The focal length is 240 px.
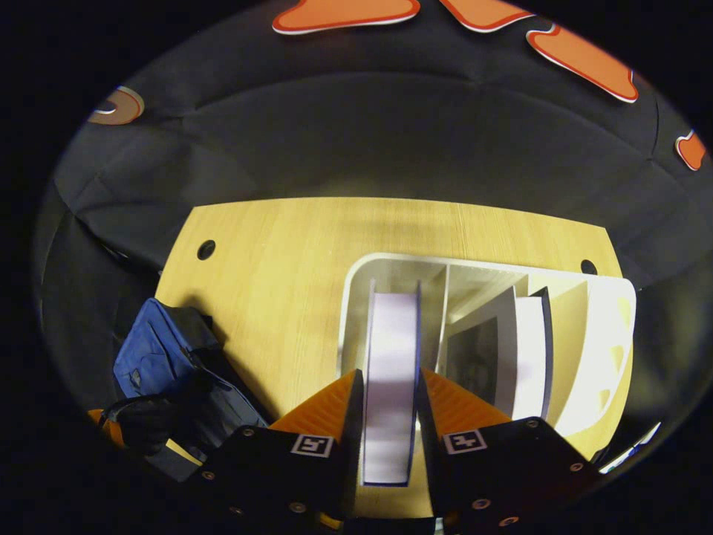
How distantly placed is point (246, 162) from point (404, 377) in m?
0.396

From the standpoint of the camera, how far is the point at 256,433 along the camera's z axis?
6.5 centimetres

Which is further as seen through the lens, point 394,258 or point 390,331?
point 394,258

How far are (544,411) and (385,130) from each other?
0.351 m

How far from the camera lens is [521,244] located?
0.376 m

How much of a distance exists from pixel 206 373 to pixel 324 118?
42.0 cm

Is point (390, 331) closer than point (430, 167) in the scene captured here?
Yes

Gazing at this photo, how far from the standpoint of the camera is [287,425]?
0.258 ft

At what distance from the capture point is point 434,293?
0.733 feet

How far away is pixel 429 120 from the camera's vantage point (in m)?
0.223

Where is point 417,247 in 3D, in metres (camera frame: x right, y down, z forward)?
(0.101, -0.039, 0.396)

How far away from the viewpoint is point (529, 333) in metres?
0.119

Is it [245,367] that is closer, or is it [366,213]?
[245,367]

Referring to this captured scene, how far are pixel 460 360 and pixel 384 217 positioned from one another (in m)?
0.308

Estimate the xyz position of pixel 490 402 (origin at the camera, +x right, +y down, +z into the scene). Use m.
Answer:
(0.092, 0.108, 0.125)

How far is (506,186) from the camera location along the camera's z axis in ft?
1.076

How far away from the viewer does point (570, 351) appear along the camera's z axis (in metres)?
0.167

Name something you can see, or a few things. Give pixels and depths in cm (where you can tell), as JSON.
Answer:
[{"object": "table", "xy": [290, 253], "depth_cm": 41.7}, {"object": "bookshelf", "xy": [595, 349]}, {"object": "book", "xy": [391, 371], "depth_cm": 13.2}]
